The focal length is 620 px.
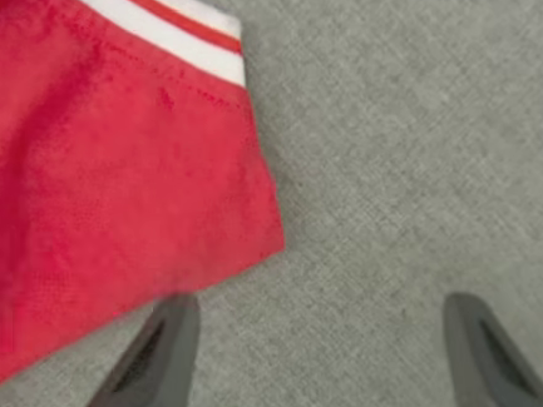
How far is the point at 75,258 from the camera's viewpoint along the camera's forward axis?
0.488ft

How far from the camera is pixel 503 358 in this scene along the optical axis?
0.283ft

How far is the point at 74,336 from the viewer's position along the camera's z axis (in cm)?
15.0

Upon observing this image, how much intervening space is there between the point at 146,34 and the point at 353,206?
0.217 feet

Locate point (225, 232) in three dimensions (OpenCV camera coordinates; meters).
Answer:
(-0.012, 0.007, 0.154)

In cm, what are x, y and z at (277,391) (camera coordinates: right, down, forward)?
(0.2, 5.2, 16.3)

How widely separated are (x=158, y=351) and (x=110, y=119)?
74 mm

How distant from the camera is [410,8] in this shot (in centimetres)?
16.3

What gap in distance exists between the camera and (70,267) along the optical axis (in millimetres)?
149

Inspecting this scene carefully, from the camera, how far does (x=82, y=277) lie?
149 mm

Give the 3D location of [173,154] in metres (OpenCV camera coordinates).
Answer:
(-0.024, -0.012, 0.152)

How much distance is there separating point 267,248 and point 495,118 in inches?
2.80

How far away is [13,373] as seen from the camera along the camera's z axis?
0.15 m

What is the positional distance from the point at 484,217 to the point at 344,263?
41 mm

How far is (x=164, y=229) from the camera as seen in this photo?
15.1 cm

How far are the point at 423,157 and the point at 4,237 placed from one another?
10.6 centimetres

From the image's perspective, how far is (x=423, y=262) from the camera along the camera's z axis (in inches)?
6.45
